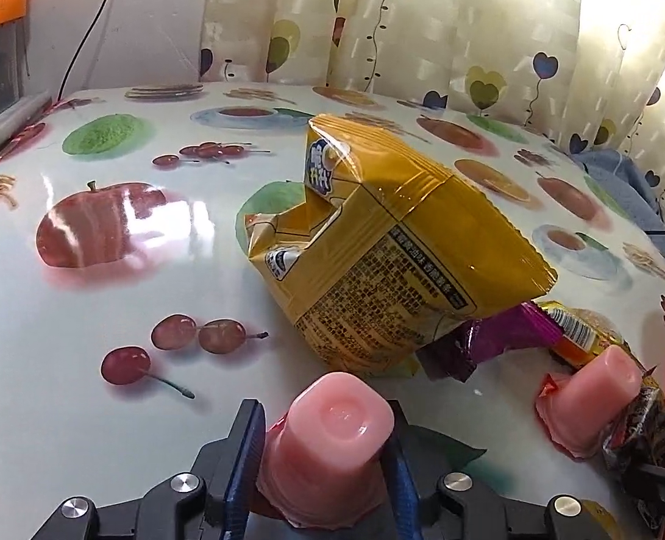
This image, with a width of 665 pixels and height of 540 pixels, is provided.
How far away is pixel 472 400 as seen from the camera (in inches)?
5.76

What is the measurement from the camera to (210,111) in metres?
0.332

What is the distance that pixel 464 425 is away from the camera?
13.7 cm

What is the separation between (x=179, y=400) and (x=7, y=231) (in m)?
0.169

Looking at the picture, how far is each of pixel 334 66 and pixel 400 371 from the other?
17.65 inches

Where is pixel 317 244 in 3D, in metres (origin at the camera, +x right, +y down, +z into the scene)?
(-0.005, -0.008, 0.117)

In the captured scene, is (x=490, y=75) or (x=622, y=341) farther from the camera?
(x=490, y=75)

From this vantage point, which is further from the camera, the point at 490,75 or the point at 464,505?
the point at 490,75

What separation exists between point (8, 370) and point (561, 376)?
26.5 centimetres

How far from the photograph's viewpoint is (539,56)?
17.85 inches

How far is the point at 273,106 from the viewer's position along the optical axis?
0.364m

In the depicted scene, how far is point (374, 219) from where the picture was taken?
0.361 feet

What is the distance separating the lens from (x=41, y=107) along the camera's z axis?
1.303 ft

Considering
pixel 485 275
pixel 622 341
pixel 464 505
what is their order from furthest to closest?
pixel 622 341
pixel 485 275
pixel 464 505

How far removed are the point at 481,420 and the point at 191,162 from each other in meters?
0.241

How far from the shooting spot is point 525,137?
0.487m

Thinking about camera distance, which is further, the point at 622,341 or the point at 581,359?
the point at 622,341

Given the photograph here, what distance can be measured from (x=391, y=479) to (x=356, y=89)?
51.3 cm

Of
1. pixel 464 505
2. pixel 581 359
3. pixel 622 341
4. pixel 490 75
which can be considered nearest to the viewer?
pixel 464 505

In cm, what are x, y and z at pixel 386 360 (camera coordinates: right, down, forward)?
(1.9, 3.2, 12.9)

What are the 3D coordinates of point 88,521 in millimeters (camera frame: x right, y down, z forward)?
(-50, 50, 51)

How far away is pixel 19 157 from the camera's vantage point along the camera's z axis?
229 millimetres

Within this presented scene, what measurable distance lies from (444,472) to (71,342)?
0.147m
